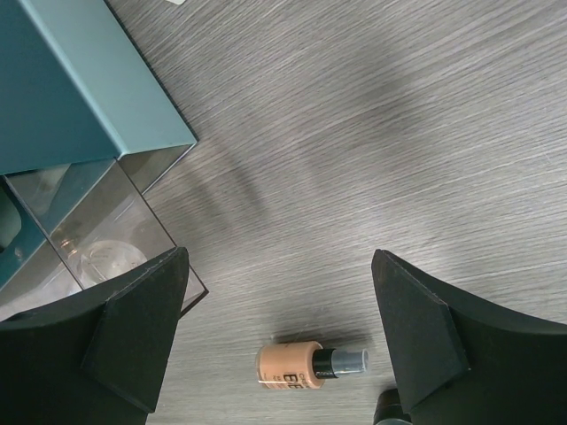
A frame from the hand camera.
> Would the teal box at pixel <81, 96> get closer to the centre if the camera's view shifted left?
yes
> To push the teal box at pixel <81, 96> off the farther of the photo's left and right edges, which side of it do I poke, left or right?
left
